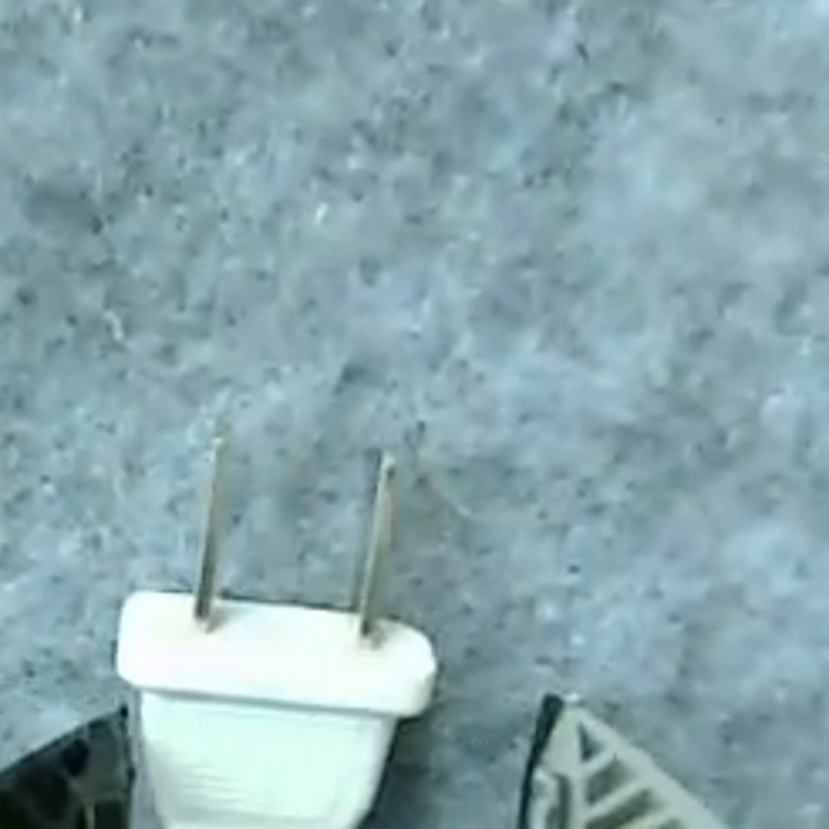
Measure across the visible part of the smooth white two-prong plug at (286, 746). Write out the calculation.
Real size ≈ 1.9 cm
Edges: (144, 763), (391, 734)
Size in pixels = sqrt((391 - 144)^2 + (763 - 734)^2) = 249 px
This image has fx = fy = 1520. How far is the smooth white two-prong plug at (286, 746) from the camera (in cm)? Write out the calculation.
Depth = focal length * real size / size in pixels = 1520 * 1.9 / 249 = 11.6 cm
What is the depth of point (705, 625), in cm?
12.2
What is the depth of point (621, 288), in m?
0.116
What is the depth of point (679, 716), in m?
0.124
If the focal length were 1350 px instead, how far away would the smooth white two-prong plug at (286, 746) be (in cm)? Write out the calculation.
Depth = focal length * real size / size in pixels = 1350 * 1.9 / 249 = 10.3 cm
